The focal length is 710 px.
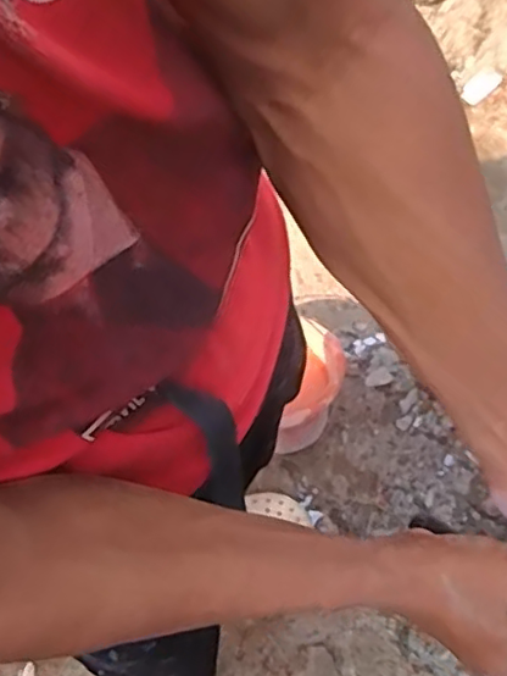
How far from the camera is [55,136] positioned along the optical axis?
10.22 inches

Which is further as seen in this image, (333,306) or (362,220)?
(333,306)

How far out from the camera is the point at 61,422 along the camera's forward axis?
353 mm

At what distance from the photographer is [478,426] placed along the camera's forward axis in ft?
1.23

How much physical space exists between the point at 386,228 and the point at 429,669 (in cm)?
96.8

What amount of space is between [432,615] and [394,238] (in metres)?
0.21

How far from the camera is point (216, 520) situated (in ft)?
1.25

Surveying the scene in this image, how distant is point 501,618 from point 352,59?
0.955 feet

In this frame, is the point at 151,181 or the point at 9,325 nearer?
the point at 9,325

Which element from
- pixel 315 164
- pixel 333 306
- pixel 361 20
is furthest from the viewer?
pixel 333 306

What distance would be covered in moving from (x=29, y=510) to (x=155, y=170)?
0.552 ft

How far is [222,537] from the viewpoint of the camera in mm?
374

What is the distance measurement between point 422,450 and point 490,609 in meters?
0.92

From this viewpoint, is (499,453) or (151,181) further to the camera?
(499,453)

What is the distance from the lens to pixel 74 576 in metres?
0.34

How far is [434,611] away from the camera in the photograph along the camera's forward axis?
1.247ft

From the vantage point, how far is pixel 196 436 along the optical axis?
43.8 centimetres

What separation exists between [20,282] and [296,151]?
12.5 centimetres

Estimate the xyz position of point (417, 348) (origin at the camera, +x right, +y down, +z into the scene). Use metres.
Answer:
(0.081, 0.005, 0.352)

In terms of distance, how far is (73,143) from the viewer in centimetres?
27.1

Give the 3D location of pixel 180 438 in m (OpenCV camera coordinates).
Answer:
(-0.044, 0.061, 0.432)

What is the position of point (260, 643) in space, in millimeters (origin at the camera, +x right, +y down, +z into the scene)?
(10, 488, 1105)

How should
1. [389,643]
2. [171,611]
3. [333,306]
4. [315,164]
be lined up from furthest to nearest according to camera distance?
[333,306] → [389,643] → [171,611] → [315,164]
